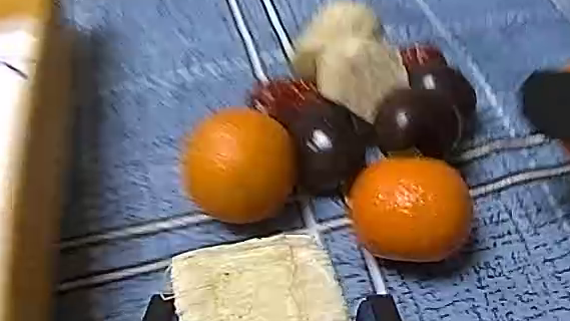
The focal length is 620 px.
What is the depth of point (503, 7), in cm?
27.1
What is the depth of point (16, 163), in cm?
15.9
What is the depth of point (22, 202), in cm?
15.7
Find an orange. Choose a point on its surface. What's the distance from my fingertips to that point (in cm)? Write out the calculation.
Where the fingertips would meet: at (268, 315), depth ≈ 13.1 cm
Orange: at (409, 208), depth ≈ 16.7 cm
Forward = object depth - fingertip depth = 16.7 - 13.1 = 3.6 cm
Right of the fingertips ≈ 3.9 cm
Down from the fingertips ≈ -2.0 cm
Distance = sqrt(forward^2 + right^2 + down^2) = sqrt(3.6^2 + 3.9^2 + (-2.0)^2) = 5.7 cm
